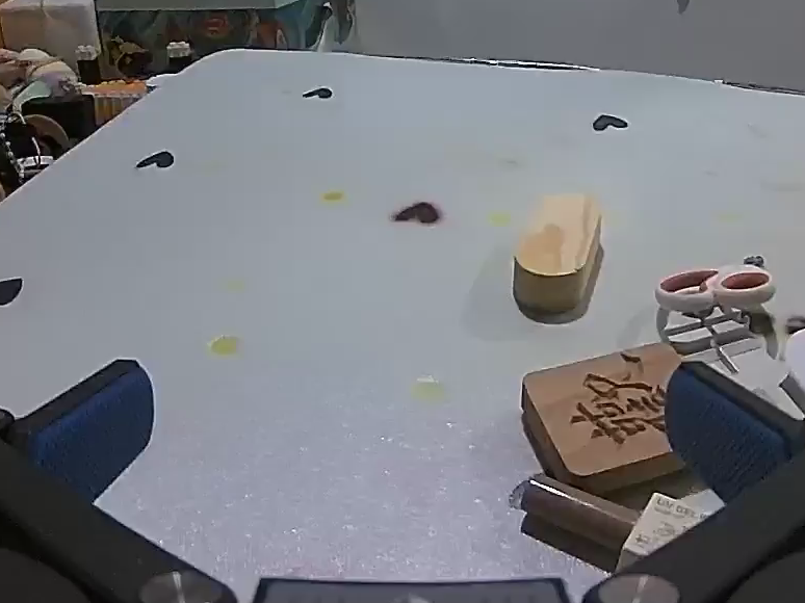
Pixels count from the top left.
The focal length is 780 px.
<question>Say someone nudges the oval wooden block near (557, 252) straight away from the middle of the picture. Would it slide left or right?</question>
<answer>right</answer>
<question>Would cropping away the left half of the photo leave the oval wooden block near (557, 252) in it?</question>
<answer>yes</answer>
